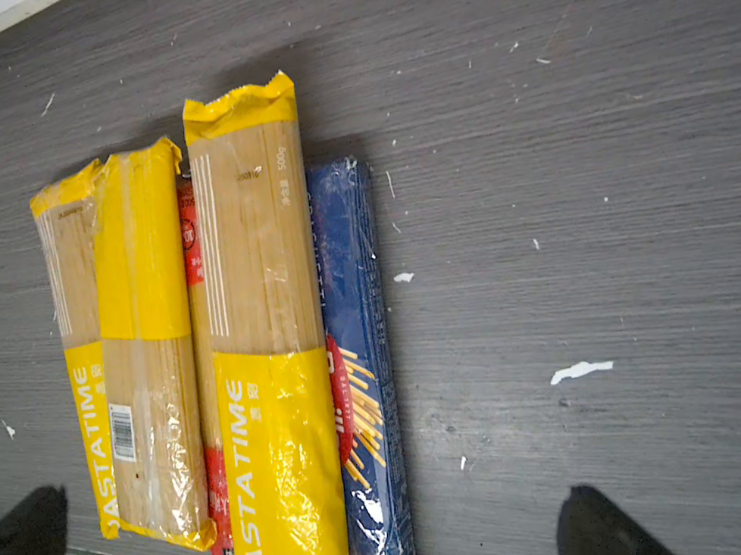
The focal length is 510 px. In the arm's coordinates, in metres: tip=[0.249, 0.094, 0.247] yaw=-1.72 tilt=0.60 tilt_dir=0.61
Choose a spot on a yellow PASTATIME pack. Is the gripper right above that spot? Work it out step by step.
Yellow PASTATIME pack: at (282, 447)
Where the gripper would land: (497, 293)
Gap right in the picture ≈ -0.114 m
Gap up in the picture ≈ -0.085 m
Picture right, in the arm's axes = (cos(yaw), sin(yaw)) = (cos(-1.72), sin(-1.72)) = (-0.149, -0.989)
Picture up, in the arm's axes = (-sin(yaw), cos(yaw)) = (0.989, -0.149)
Move = gap right × picture right + gap up × picture up = -0.114 × (-0.149, -0.989) + (-0.085) × (0.989, -0.149) = (-0.067, 0.125) m
Goal = tip + move = (0.249, 0.094) + (-0.067, 0.125) = (0.182, 0.219) m
Distance to move = √((-0.067)² + 0.125²) = 0.142 m
Lined up (within 0.02 m)? 0.142 ≥ 0.02, so no
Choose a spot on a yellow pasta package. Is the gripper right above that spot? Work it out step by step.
Yellow pasta package: at (267, 331)
Where the gripper would land: (497, 293)
Gap right in the picture ≈ -0.125 m
Gap up in the picture ≈ -0.021 m
Picture right, in the arm's axes = (cos(yaw), sin(yaw)) = (cos(-1.72), sin(-1.72)) = (-0.149, -0.989)
Picture up, in the arm's axes = (-sin(yaw), cos(yaw)) = (0.989, -0.149)
Move = gap right × picture right + gap up × picture up = -0.125 × (-0.149, -0.989) + (-0.021) × (0.989, -0.149) = (-0.002, 0.127) m
Goal = tip + move = (0.249, 0.094) + (-0.002, 0.127) = (0.247, 0.221) m
Distance to move = √((-0.002)² + 0.127²) = 0.127 m
Lined up (within 0.02 m)? 0.127 ≥ 0.02, so no
